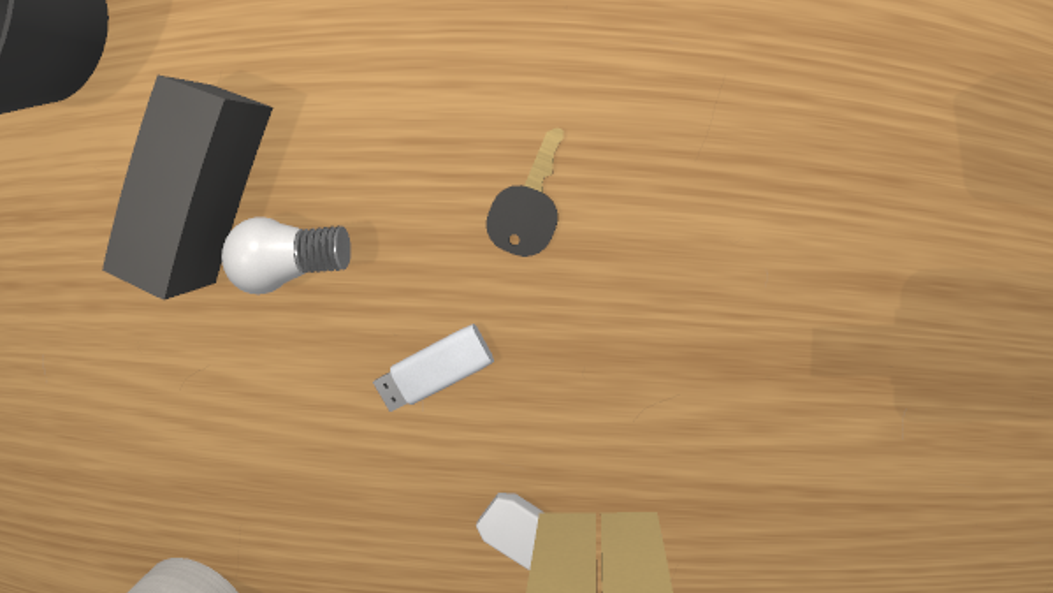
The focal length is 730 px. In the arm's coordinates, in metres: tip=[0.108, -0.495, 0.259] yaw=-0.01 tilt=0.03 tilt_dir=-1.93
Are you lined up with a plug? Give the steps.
Plug: at (435, 368)
Where the gripper would land: (600, 345)
Error right in the image ~ -0.064 m
Error up in the image ~ -0.007 m
Image right, in the arm's axes = (cos(yaw), sin(yaw)) = (cos(-0.01), sin(-0.01)) = (1.000, -0.010)
Image up, in the arm's axes = (-sin(yaw), cos(yaw)) = (0.010, 1.000)
Move = error right * image right + error up * image up = -0.064 * (1.000, -0.010) + (-0.007) * (0.010, 1.000) = (-0.064, -0.006) m
Goal = tip + move = (0.108, -0.495) + (-0.064, -0.006) = (0.044, -0.501) m
Length of the move = sqrt((-0.064)**2 + (-0.006)**2) = 0.064 m
Lined up (within 0.02 m)? 0.064 >= 0.02, so no
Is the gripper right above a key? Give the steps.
Key: at (526, 206)
Where the gripper would land: (600, 345)
Error right in the image ~ -0.027 m
Error up in the image ~ 0.053 m
Image right, in the arm's axes = (cos(yaw), sin(yaw)) = (cos(-0.01), sin(-0.01)) = (1.000, -0.010)
Image up, in the arm's axes = (-sin(yaw), cos(yaw)) = (0.010, 1.000)
Move = error right * image right + error up * image up = -0.027 * (1.000, -0.010) + 0.053 * (0.010, 1.000) = (-0.026, 0.053) m
Goal = tip + move = (0.108, -0.495) + (-0.026, 0.053) = (0.082, -0.442) m
Length of the move = sqrt((-0.026)**2 + 0.053**2) = 0.059 m
Lined up (within 0.02 m)? 0.059 >= 0.02, so no
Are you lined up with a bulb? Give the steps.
Bulb: at (280, 254)
Where the gripper would land: (600, 345)
Error right in the image ~ -0.115 m
Error up in the image ~ 0.042 m
Image right, in the arm's axes = (cos(yaw), sin(yaw)) = (cos(-0.01), sin(-0.01)) = (1.000, -0.010)
Image up, in the arm's axes = (-sin(yaw), cos(yaw)) = (0.010, 1.000)
Move = error right * image right + error up * image up = -0.115 * (1.000, -0.010) + 0.042 * (0.010, 1.000) = (-0.115, 0.043) m
Goal = tip + move = (0.108, -0.495) + (-0.115, 0.043) = (-0.007, -0.452) m
Length of the move = sqrt((-0.115)**2 + 0.043**2) = 0.123 m
Lined up (within 0.02 m)? 0.123 >= 0.02, so no
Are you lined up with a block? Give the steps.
Block: at (183, 187)
Where the gripper would land: (600, 345)
Error right in the image ~ -0.147 m
Error up in the image ~ 0.070 m
Image right, in the arm's axes = (cos(yaw), sin(yaw)) = (cos(-0.01), sin(-0.01)) = (1.000, -0.010)
Image up, in the arm's axes = (-sin(yaw), cos(yaw)) = (0.010, 1.000)
Move = error right * image right + error up * image up = -0.147 * (1.000, -0.010) + 0.070 * (0.010, 1.000) = (-0.146, 0.071) m
Goal = tip + move = (0.108, -0.495) + (-0.146, 0.071) = (-0.038, -0.424) m
Length of the move = sqrt((-0.146)**2 + 0.071**2) = 0.162 m
Lined up (within 0.02 m)? 0.162 >= 0.02, so no
